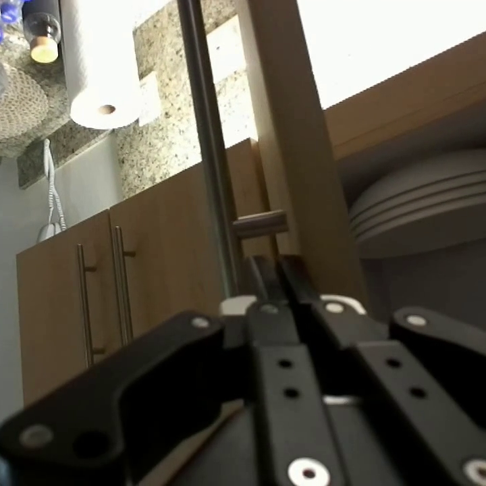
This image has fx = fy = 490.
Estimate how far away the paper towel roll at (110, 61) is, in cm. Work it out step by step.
Physical span ≈ 15.1 cm
Edge pixels: (64, 67), (136, 59)
Span in pixels = sqrt((136 - 64)^2 + (67 - 59)^2) = 72 px
Depth = focal length * physical span / span in pixels = 490 * 15.1 / 72 = 102.8 cm
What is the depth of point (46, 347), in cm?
83.2
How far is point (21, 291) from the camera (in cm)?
90.5
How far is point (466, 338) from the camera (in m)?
0.114
